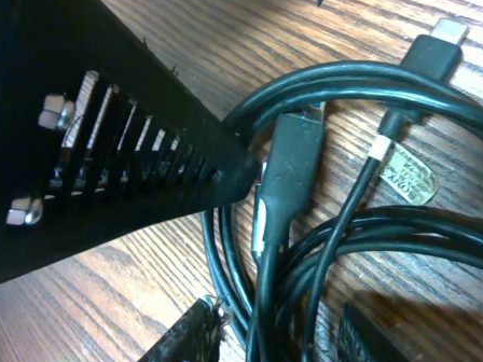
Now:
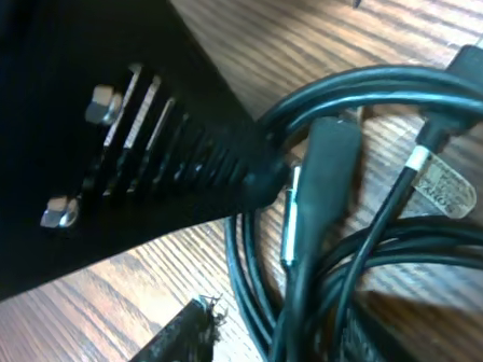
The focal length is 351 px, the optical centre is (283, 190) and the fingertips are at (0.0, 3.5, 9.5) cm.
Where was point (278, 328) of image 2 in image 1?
[253, 315]
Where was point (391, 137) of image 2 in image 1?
[354, 130]
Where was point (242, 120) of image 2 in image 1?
[202, 120]
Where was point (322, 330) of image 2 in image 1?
[296, 317]
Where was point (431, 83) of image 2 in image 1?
[382, 77]
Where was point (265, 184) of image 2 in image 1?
[236, 180]
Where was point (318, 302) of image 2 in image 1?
[289, 290]
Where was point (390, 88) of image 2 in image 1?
[344, 84]
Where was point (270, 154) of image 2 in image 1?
[238, 151]
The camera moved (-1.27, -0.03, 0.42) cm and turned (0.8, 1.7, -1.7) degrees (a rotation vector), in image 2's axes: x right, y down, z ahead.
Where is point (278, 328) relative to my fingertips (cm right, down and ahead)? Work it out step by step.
Same point in image 1: (253, 315)
Lens distortion: small
With the camera's turn undone = (253, 315) rotated by (-0.8, -1.7, 1.7) degrees = (238, 320)
Disparity in x = 238 - 278 = -40 px
Pixels from centre = 238 - 283 = -45 px
Depth = (focal length · move right - pixels from centre · move ahead) / disparity = (351 · (-1.27) - (-45) · 0.42) / (-40) = (-445.77 - (-18.9)) / (-40) = -426.87 / (-40) = 10.7 cm
Right of the camera = (x - centre x) · depth / focal length = (278 - 283) · 10.7 / 351 = -0.2 cm
Down from the camera = (y - centre y) · depth / focal length = (328 - 190) · 10.7 / 351 = 4.2 cm
Offset = (right, down, depth) - fingertips = (-0.2, 4.2, 10.7) - (0.0, 3.5, 9.5) = (-0.2, 0.7, 1.2) cm
Is that point where the fingertips would close? maybe
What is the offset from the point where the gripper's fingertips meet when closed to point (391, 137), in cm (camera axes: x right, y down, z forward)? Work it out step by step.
Same point in image 1: (354, 130)
Lens distortion: small
With the camera's turn undone = (354, 130) rotated by (-0.8, -1.7, 1.7) degrees = (345, 137)
Disparity in x = 345 - 391 = -46 px
Pixels from centre = 345 - 283 = 62 px
Depth = (focal length · move right - pixels from centre · move ahead) / disparity = (351 · (-1.27) - 62 · 0.42) / (-46) = (-445.77 - 26.04) / (-46) = -471.81 / (-46) = 10.3 cm
Right of the camera = (x - centre x) · depth / focal length = (391 - 283) · 10.3 / 351 = 3.2 cm
Down from the camera = (y - centre y) · depth / focal length = (137 - 190) · 10.3 / 351 = -1.6 cm
Offset = (right, down, depth) - fingertips = (3.2, -1.6, 10.3) - (0.0, 3.5, 9.5) = (3.2, -5.1, 0.8) cm
Is that point where the fingertips would close? no
